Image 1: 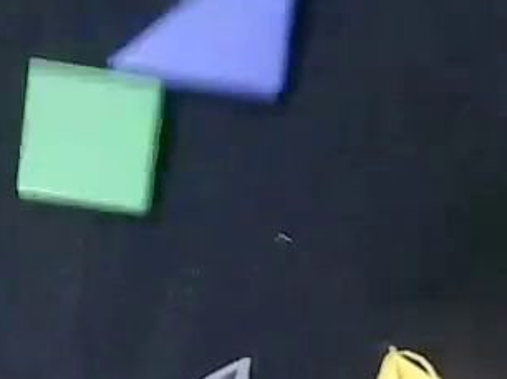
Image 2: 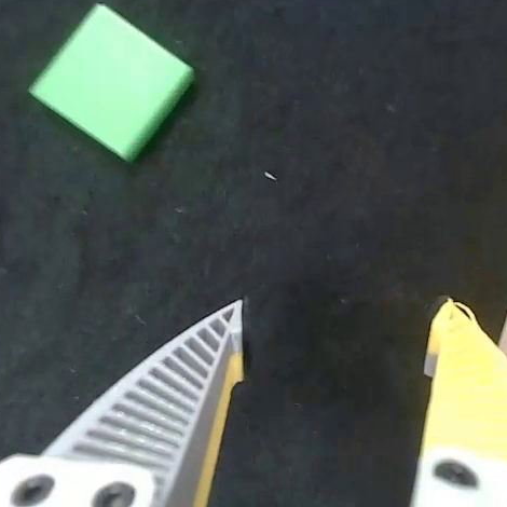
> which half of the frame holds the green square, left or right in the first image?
left
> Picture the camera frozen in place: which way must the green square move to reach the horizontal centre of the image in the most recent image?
right
